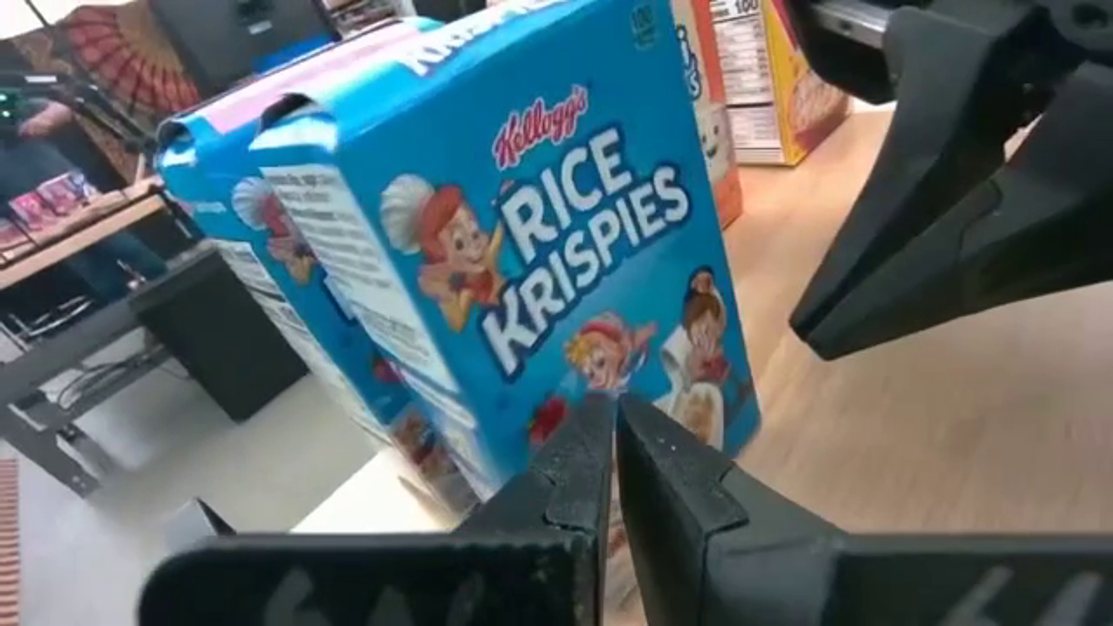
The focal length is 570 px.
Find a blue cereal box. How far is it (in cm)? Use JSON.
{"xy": [493, 167], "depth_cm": 8.6}
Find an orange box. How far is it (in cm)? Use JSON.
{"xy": [717, 138], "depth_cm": 23.7}
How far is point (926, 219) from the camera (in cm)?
13.5
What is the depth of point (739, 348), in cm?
14.0
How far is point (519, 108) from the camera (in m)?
0.086
